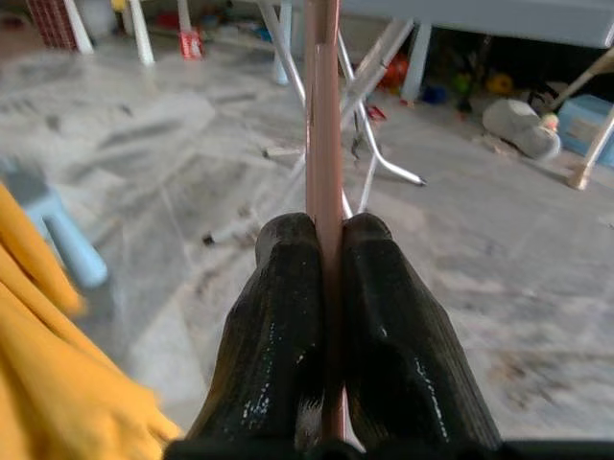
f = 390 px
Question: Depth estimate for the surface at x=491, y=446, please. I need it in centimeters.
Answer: approximately 6.2 cm

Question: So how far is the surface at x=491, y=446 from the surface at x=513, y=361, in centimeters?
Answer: approximately 99.8 cm

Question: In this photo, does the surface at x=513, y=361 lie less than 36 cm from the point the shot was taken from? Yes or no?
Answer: no

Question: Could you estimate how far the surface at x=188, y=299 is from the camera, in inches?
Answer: approximately 39.3 in

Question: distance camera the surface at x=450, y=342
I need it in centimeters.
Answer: approximately 6.5 cm

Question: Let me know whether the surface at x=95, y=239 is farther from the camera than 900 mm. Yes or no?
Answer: yes

